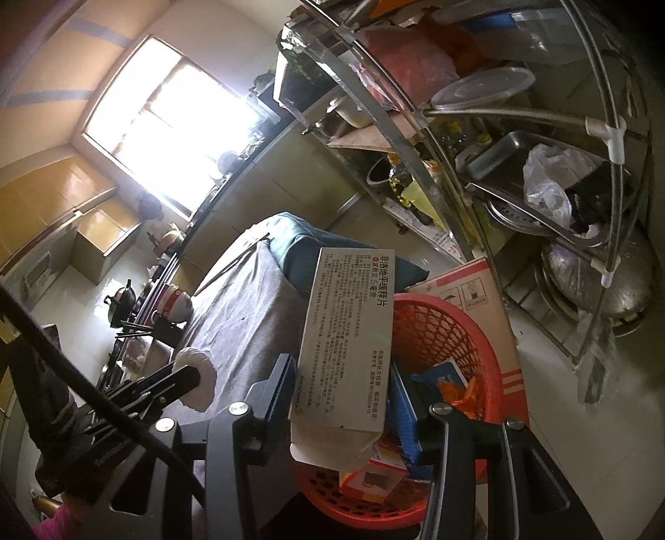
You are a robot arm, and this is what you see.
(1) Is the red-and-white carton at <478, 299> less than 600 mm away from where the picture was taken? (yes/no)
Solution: yes
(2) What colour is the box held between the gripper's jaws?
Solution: White
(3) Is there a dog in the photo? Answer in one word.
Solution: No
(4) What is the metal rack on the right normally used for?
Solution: Storing kitchen items
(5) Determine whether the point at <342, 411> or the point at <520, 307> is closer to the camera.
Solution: the point at <342, 411>
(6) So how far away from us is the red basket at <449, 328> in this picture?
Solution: around 237 mm
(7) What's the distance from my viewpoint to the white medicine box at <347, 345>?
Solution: around 120 mm
